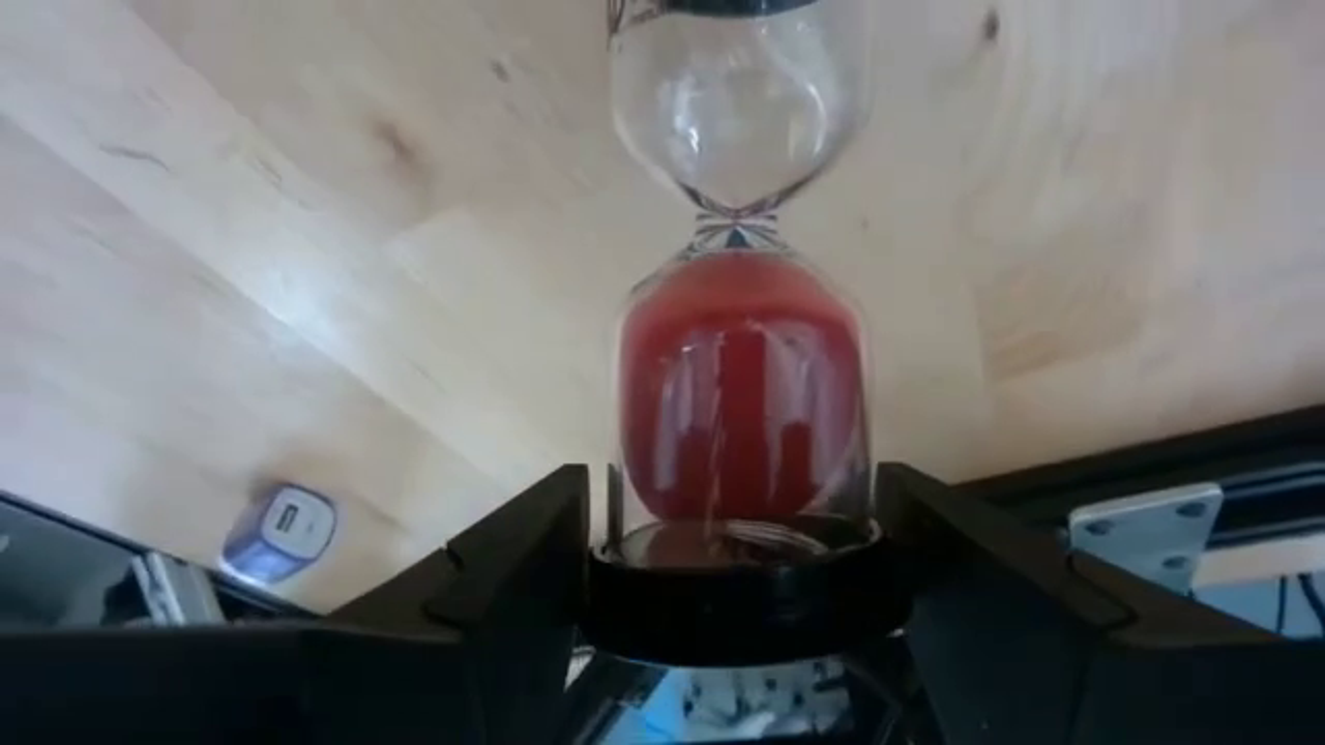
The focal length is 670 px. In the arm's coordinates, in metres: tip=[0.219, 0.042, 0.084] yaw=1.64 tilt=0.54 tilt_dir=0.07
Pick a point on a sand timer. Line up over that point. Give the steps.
Sand timer: at (738, 495)
Spot straight below the gripper: (710, 172)
Offset right in the picture: about -0.001 m
Offset up in the picture: about 0.019 m (as if seen from straight overhead; perspective puts the point's pixel below the landing spot)
Picture right, in the arm's axes = (cos(yaw), sin(yaw)) = (cos(1.64), sin(1.64)) = (-0.069, 0.998)
Picture up, in the arm's axes = (-sin(yaw), cos(yaw)) = (-0.998, -0.069)
Move = offset right * picture right + offset up * picture up = -0.001 * (-0.069, 0.998) + 0.019 * (-0.998, -0.069) = (-0.019, -0.002) m
Goal = tip + move = (0.219, 0.042) + (-0.019, -0.002) = (0.200, 0.040) m
Distance to move = sqrt((-0.019)^2 + (-0.002)^2) = 0.019 m
Already lined up (within 0.02 m)? 0.019 < 0.02, so yes
